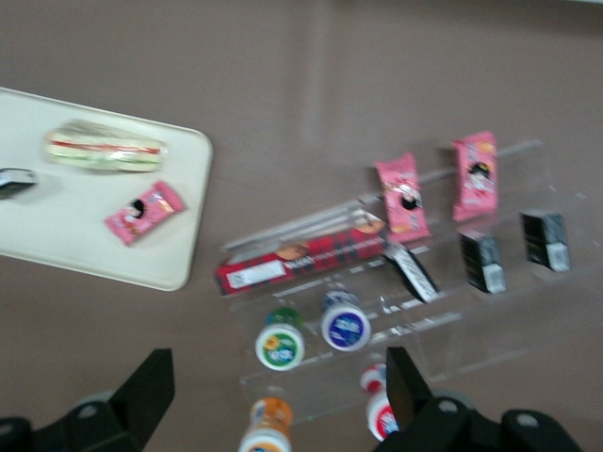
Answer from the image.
[request] Point to a sandwich.
[reply] (106, 149)
[request] Range to the surface at (575, 41)?
[reply] 0.558 m.
[request] Is the cream-beige tray at (57, 236) less than 1 m away from where the picture was taken? (Y/N)
[reply] Y.
